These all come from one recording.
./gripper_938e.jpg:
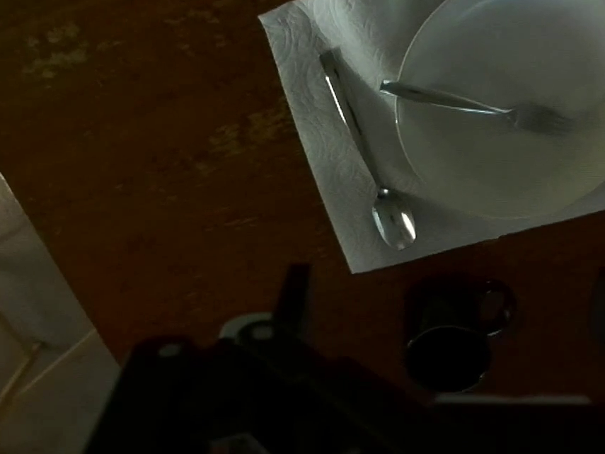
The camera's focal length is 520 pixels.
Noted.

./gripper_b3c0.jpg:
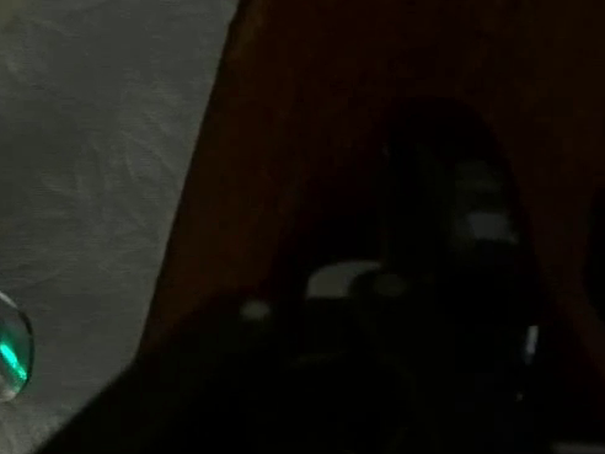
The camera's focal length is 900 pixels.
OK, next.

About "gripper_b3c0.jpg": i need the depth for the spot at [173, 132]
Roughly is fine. Looks like 0.21 m.
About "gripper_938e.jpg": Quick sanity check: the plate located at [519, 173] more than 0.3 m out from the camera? yes
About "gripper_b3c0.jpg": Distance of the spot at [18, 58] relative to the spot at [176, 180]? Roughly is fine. Around 0.05 m, point to point.
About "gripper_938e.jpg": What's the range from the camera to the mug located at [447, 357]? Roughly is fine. Somewhere near 0.51 m.
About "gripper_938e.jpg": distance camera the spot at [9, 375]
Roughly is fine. Around 1.78 m.
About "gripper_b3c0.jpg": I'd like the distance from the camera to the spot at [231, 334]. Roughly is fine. Its depth is about 0.12 m.
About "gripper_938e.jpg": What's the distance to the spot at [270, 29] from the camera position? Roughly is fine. Looks like 0.48 m.
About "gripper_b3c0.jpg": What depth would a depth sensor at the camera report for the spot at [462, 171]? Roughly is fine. 0.17 m or so.
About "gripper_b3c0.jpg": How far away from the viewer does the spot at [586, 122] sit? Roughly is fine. 0.22 m or so.
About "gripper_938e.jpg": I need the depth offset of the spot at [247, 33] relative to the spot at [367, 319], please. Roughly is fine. That's about -0.10 m.
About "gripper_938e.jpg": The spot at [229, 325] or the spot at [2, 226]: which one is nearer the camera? Pretty sure it's the spot at [229, 325].
